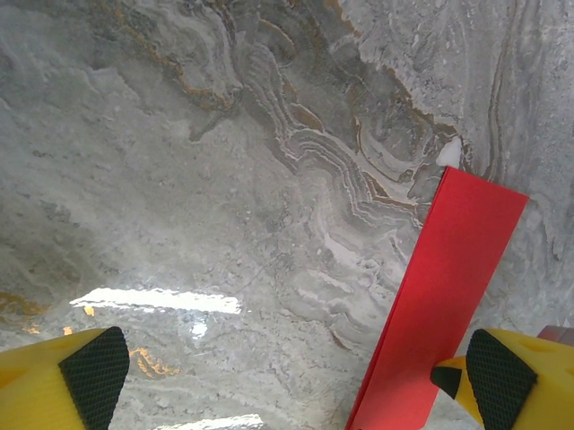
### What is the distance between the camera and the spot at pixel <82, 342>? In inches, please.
3.1 inches

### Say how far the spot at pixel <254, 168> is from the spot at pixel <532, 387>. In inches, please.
3.8 inches

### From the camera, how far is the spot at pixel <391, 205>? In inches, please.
6.7 inches

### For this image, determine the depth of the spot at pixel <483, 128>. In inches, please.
7.5 inches

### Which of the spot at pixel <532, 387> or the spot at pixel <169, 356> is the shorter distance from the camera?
the spot at pixel <532, 387>

